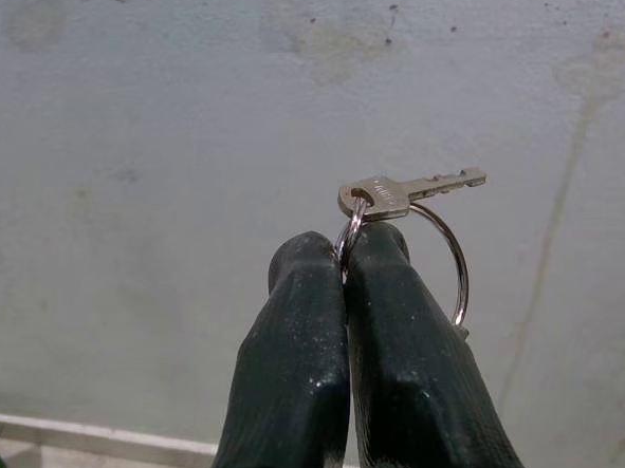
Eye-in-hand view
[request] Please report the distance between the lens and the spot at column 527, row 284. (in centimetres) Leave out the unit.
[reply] 47.1
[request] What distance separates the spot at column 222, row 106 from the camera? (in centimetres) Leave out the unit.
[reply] 42.9
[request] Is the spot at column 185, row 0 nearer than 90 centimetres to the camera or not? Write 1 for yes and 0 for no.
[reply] 1
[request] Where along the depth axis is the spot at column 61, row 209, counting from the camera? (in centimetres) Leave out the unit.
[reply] 55.4
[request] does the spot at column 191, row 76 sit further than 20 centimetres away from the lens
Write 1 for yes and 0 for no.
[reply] 1
